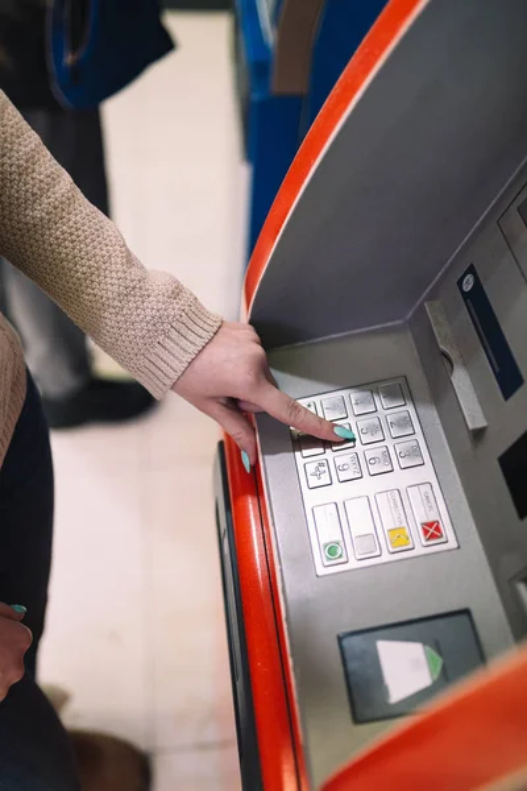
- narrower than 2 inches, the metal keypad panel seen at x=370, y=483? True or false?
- false
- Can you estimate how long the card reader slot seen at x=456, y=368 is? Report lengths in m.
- 0.113 meters
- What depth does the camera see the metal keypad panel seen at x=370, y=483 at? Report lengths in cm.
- 85.1 centimeters
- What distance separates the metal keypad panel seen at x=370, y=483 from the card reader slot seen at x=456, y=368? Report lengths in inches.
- 4.6 inches
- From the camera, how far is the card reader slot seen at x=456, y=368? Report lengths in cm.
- 85.3 centimeters
